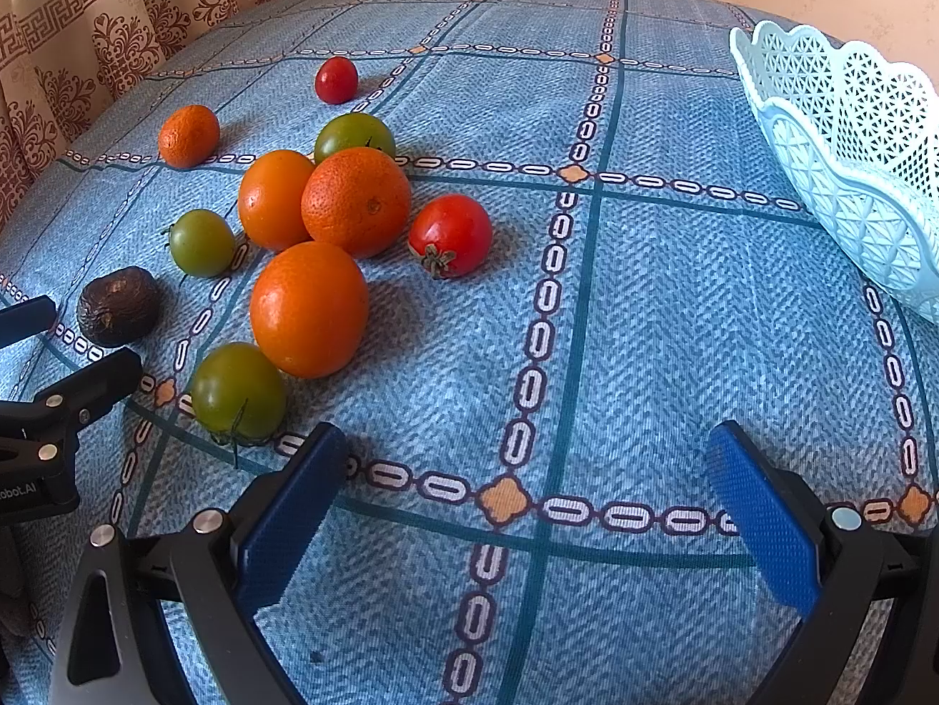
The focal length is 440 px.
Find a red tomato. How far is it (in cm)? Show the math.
Location: (450, 237)
Endpoints: (422, 265), (481, 206)
Apparent size = √((481 − 422)² + (265 − 206)²) = 83 px
Real size ≈ 2.6 cm
Depth = focal length × real size ÷ apparent size = 440 × 2.6 ÷ 83 = 13.8 cm
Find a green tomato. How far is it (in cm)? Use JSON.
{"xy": [236, 389], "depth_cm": 9.9}
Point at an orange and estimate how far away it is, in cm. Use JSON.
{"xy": [311, 295], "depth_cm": 10.6}
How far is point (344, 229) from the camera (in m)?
0.133
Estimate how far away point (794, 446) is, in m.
0.104
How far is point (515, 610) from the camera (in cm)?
8.6
